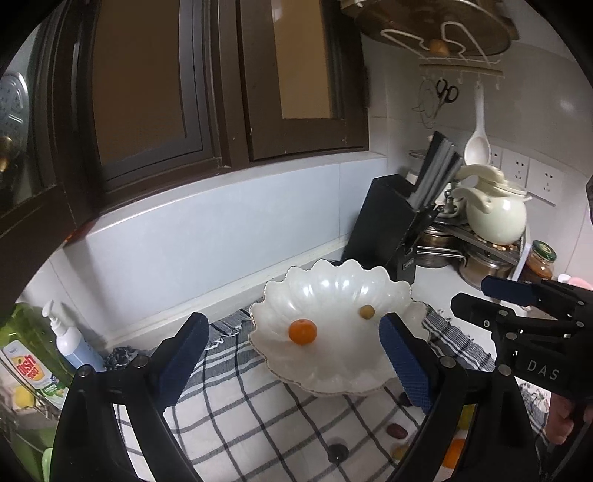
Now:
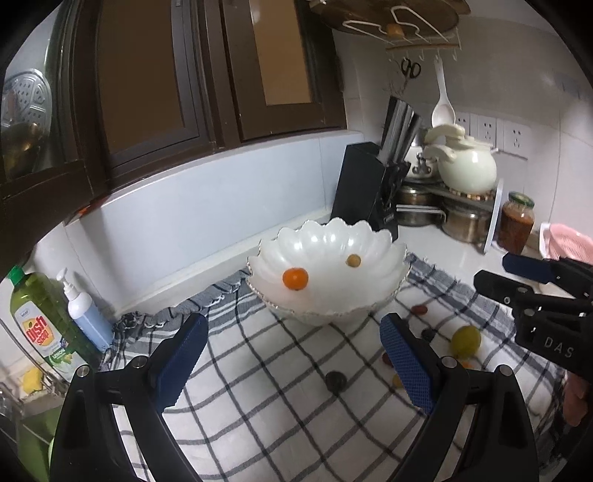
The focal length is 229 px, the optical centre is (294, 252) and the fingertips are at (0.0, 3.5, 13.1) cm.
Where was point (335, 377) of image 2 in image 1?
[337, 450]
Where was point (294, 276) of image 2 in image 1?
[301, 331]
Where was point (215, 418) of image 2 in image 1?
[212, 475]
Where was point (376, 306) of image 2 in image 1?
[389, 380]
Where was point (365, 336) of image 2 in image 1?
[372, 404]
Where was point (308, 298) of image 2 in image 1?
[315, 355]
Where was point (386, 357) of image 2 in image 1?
[389, 429]
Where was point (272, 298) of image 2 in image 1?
[275, 352]
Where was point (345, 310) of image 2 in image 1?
[354, 373]
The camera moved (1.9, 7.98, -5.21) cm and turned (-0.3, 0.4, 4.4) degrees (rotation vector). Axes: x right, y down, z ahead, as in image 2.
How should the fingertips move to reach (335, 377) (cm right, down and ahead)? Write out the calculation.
Match in image 1: (337, 450)
Lens distortion: too large to triangulate
Depth: about 24.6 cm
Right of the camera: about 5.1 cm
Down from the camera: about 15.3 cm
Offset = (right, down, depth) - fingertips = (5.1, 15.3, 24.6) - (0.0, 3.5, 13.1) = (5.1, 11.8, 11.5) cm
Would closing now pinch that exact spot? no
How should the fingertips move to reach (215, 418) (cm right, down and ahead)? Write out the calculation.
Match in image 1: (212, 475)
Lens distortion: too large to triangulate
Depth: about 22.4 cm
Right of the camera: about -10.2 cm
Down from the camera: about 21.5 cm
Offset = (right, down, depth) - fingertips = (-10.2, 21.5, 22.4) - (0.0, 3.5, 13.1) = (-10.2, 18.0, 9.3) cm
Would closing now pinch that exact spot? no
